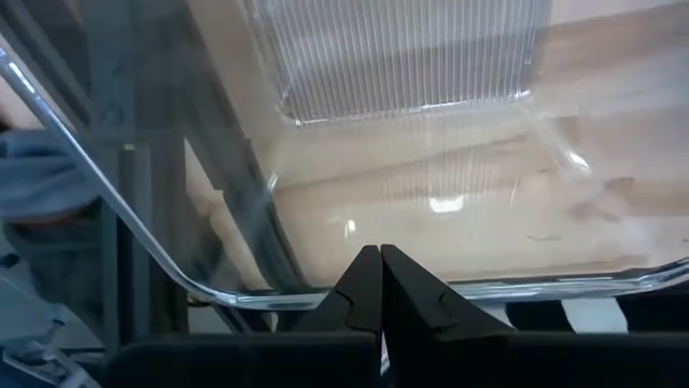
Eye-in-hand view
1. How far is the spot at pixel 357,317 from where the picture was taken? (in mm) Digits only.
63
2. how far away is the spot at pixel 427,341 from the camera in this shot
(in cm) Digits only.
6.1
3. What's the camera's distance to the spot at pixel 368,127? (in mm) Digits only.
187
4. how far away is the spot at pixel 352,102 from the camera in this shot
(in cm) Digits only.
17.8
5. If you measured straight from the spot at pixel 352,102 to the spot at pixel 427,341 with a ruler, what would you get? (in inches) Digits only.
5.4
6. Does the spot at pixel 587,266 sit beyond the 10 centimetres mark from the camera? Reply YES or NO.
YES
